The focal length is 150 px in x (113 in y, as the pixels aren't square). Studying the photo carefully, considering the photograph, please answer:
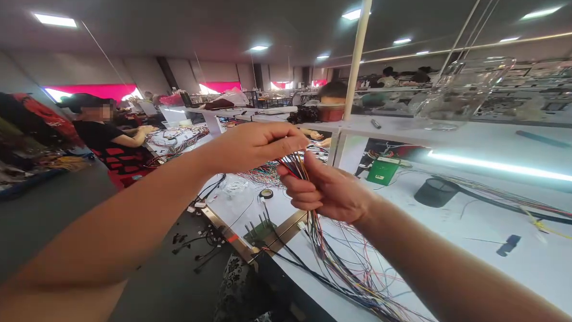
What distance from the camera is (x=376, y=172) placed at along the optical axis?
67.4cm

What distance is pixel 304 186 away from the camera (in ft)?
0.58

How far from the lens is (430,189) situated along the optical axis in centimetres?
57.4

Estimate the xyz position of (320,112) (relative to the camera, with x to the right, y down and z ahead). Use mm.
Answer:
(108, -204, 486)

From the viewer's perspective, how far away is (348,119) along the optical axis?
49.5cm

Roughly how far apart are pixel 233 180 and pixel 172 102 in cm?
139.7

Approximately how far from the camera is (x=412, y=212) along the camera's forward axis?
58.1cm

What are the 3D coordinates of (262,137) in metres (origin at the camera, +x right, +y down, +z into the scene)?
(-0.024, -0.032, 0.152)

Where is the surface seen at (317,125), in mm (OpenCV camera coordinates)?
(94, -140, 464)

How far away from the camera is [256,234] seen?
0.46 metres

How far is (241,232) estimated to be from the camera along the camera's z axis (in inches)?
18.39

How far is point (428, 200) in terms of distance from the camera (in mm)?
585

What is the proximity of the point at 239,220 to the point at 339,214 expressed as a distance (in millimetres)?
419

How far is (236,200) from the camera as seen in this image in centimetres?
54.9
